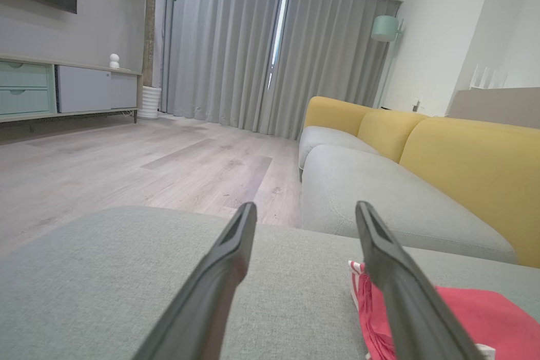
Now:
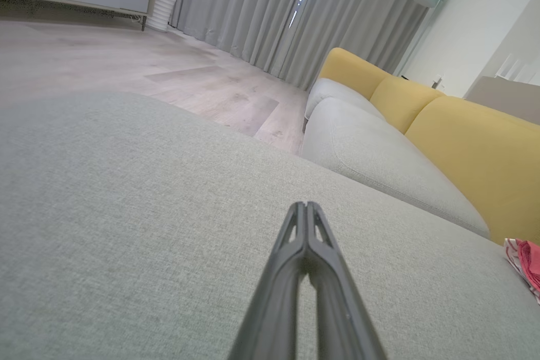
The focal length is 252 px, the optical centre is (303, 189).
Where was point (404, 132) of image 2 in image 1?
[398, 161]
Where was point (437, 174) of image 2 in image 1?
[442, 200]
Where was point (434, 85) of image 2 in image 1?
[414, 108]
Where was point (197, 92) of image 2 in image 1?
[192, 169]
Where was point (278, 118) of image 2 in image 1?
[275, 174]
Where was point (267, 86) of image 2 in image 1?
[259, 145]
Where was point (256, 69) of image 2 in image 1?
[245, 132]
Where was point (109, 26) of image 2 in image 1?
[104, 126]
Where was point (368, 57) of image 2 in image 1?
[346, 97]
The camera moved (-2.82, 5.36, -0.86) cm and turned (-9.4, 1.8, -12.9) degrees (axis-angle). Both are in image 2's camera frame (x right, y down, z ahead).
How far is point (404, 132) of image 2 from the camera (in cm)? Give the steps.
Match in image 1: (398, 161)
Lens distortion: small
Without the rotation = (398, 161) rotated by (9.4, -1.8, 12.9) degrees = (400, 141)
Parallax in y = 141 - 132 = 9 px, too small to triangulate
Depth: about 168.8 cm
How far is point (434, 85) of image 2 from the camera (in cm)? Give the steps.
Match in image 1: (414, 108)
Lens distortion: small
Without the rotation = (414, 108) rotated by (9.4, -1.8, 12.9) degrees = (432, 90)
Parallax in y = 90 - 85 = 5 px, too small to triangulate
Depth: about 216.1 cm
